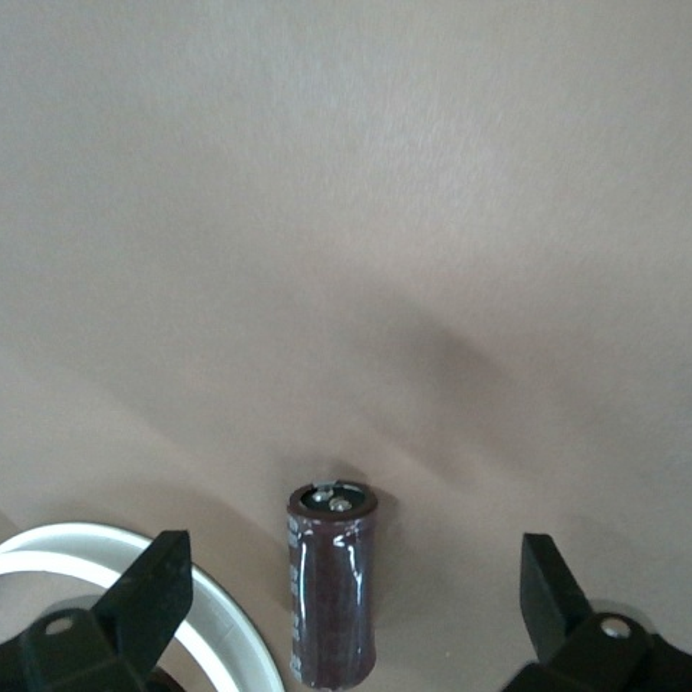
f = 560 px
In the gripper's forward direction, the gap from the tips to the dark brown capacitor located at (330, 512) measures 1.2 cm.
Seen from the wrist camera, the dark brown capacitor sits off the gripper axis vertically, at 1.1 cm up.
